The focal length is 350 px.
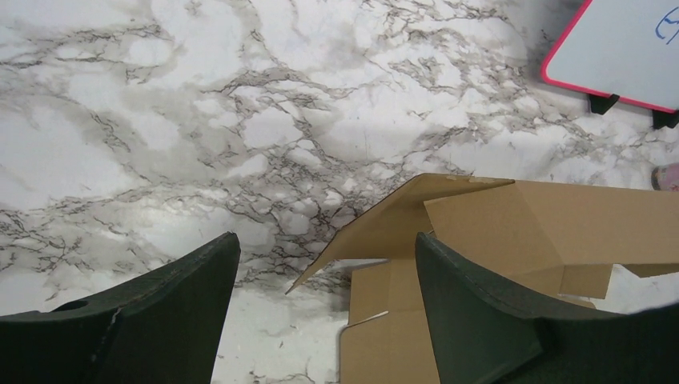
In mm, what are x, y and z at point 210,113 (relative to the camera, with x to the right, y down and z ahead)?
(-124, -78, 325)

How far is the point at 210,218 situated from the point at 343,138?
156 millimetres

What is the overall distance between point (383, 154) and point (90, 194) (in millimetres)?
278

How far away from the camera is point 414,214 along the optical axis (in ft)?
0.803

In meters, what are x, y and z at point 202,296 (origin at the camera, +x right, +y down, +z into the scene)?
(-0.044, 0.032, 0.108)

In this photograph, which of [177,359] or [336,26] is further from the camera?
[336,26]

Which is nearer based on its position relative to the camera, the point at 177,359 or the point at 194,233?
the point at 177,359

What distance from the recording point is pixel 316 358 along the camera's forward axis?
344 millimetres

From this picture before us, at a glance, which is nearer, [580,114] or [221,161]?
[221,161]

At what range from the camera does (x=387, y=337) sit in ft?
1.170

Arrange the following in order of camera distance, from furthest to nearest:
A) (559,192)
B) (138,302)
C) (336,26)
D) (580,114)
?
1. (580,114)
2. (336,26)
3. (559,192)
4. (138,302)

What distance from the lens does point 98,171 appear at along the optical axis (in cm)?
29.1

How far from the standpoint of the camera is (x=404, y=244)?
0.322m

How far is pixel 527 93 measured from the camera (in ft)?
1.521

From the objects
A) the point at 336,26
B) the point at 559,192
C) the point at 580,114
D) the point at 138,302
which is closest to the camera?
the point at 138,302

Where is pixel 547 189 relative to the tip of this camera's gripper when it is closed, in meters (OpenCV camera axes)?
(0.140, -0.023, 0.074)

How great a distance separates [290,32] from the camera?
1.168 feet

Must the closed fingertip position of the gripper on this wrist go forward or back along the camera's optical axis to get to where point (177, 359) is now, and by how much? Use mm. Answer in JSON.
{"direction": "back", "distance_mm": 57}

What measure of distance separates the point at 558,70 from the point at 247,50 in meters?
0.382

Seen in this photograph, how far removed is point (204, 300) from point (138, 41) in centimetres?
29.7

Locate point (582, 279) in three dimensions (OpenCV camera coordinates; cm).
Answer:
(28.9, 10.1, 41.4)

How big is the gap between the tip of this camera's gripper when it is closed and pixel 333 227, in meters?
0.210

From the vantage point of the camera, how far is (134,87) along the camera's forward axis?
0.997ft

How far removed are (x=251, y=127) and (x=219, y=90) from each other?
0.146 ft

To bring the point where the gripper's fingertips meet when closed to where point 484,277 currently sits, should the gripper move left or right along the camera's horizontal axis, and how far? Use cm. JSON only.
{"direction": "right", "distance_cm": 4.6}

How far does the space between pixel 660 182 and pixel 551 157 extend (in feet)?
0.711

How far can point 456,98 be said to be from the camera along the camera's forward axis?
423mm
